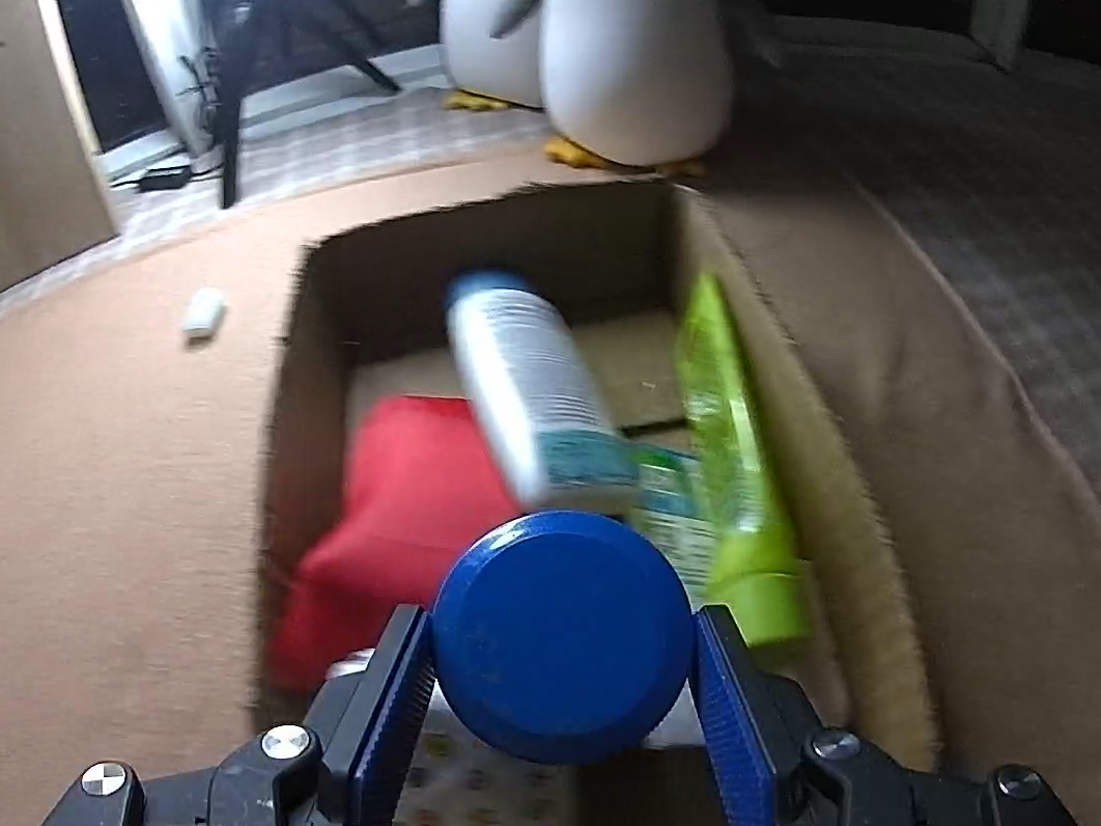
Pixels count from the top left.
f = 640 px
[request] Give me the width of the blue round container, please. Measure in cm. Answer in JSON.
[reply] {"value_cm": 4.6}
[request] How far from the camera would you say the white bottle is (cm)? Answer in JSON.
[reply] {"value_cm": 18.8}
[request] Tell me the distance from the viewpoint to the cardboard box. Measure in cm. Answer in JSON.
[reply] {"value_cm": 28.8}
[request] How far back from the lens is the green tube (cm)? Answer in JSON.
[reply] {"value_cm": 16.5}
